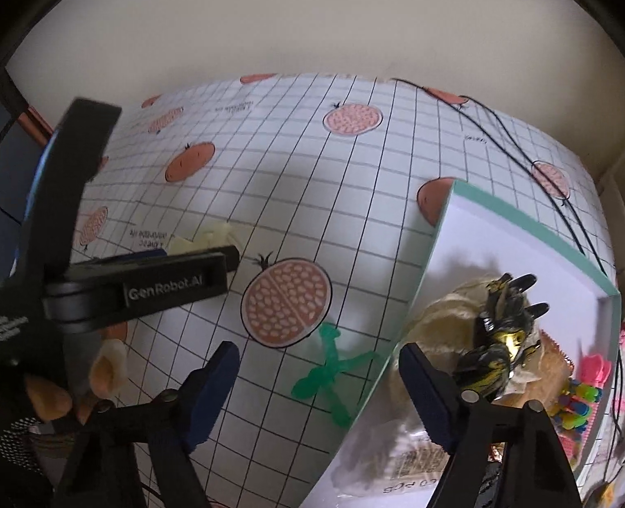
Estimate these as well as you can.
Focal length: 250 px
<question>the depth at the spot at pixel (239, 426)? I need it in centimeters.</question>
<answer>I'd estimate 14 centimeters.</answer>
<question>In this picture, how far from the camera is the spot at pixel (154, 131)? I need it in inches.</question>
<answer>The spot at pixel (154, 131) sits about 13 inches away.</answer>
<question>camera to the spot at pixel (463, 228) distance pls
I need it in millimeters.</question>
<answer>Around 181 millimeters.</answer>
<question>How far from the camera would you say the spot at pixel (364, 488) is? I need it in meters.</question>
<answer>Roughly 0.11 meters.</answer>
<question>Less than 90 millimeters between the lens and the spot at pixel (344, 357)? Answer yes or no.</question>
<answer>No</answer>
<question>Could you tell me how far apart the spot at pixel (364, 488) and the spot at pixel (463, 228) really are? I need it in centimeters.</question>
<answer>Just about 21 centimeters.</answer>
